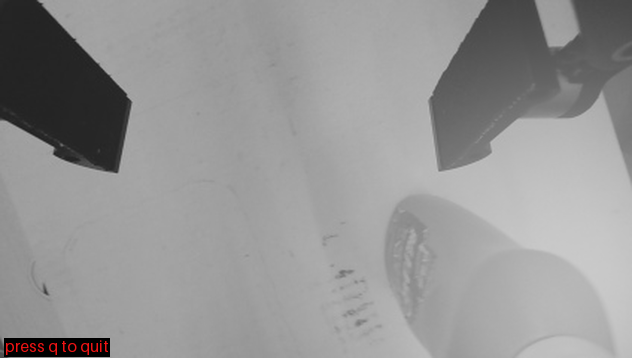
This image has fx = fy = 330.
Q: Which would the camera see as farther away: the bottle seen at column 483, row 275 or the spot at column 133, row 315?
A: the spot at column 133, row 315
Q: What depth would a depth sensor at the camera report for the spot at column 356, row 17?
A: 25.7cm
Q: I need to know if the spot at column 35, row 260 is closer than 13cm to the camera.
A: nope
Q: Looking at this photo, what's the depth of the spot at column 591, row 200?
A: 25.6cm
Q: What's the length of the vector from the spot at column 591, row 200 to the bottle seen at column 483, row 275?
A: 21.2cm
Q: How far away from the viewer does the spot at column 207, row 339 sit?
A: 28.9cm
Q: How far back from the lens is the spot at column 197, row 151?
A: 27.5cm
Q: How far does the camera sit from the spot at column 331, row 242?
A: 27.4cm
